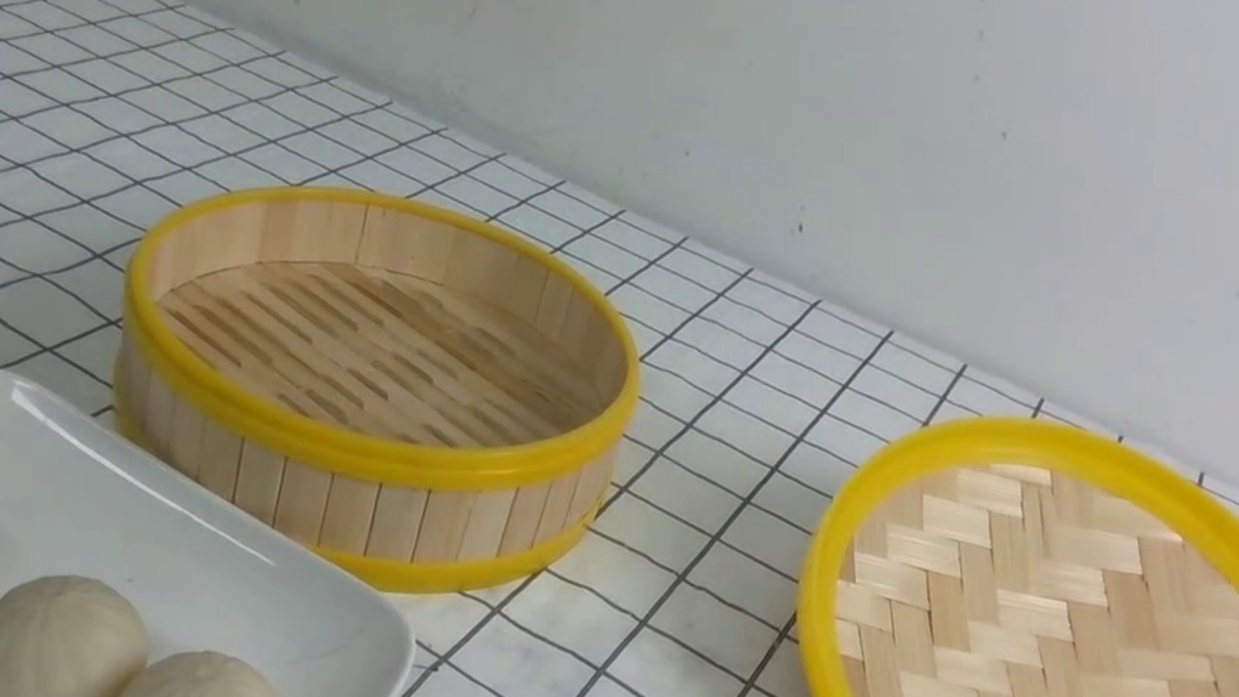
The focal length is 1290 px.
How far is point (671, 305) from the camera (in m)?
0.77
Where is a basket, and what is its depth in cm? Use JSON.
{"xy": [376, 375], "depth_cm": 58.1}
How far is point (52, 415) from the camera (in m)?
0.52
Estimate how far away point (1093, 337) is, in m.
0.75
